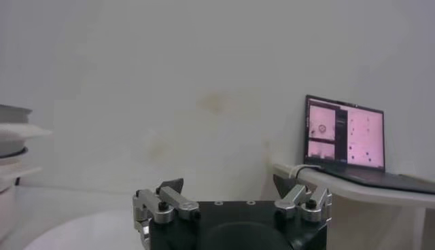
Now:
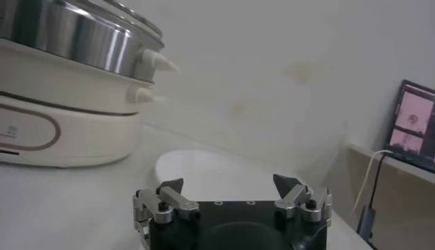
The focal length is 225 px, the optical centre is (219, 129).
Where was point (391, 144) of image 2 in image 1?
[309, 155]
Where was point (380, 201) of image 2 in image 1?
hidden
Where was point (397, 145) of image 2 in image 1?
[315, 155]
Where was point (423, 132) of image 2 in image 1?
[333, 139]
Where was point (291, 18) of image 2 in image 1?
[193, 55]
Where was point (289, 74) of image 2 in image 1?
[203, 107]
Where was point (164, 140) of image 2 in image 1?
[70, 205]
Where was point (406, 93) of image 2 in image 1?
[311, 106]
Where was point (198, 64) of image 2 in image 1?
[105, 112]
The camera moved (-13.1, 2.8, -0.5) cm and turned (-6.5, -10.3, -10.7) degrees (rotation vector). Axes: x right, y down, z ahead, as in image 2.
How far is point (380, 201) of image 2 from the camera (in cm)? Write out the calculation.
Match in image 1: hidden, so can't triangulate
Depth ≈ 57.5 cm
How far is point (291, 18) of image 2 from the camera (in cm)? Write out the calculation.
Match in image 1: (193, 55)
Lens distortion: small
Without the rotation = (193, 55) rotated by (6.5, 10.3, 10.7) degrees = (250, 26)
Disparity in x = 250 − 291 = -41 px
Pixels from centre = 250 − 219 = 31 px
Depth = (focal length × move right − pixels from centre × move ahead) / disparity = (225 × (-13.1) − 31 × (-0.5)) / (-41) = (-2947.5 − (-15.5)) / (-41) = -2932 / (-41) = 71.5 cm
